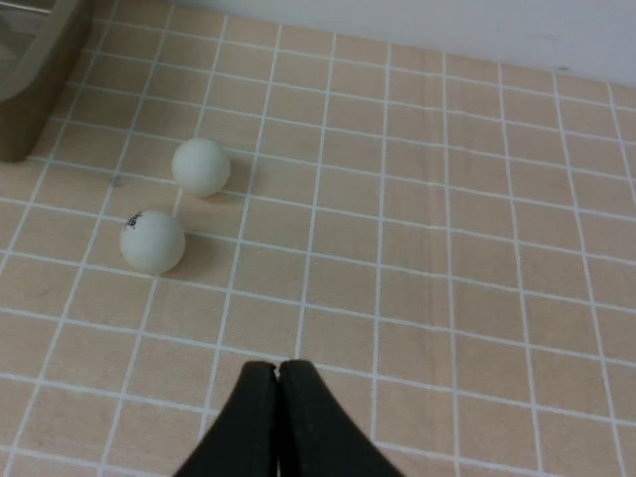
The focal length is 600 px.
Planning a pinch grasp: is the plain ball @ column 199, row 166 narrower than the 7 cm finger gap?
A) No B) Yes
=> B)
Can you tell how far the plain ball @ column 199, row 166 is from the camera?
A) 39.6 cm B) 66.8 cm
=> A)
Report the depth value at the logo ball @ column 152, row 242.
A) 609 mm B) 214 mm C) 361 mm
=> C)
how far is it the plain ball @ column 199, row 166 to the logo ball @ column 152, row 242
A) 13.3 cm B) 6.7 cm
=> B)
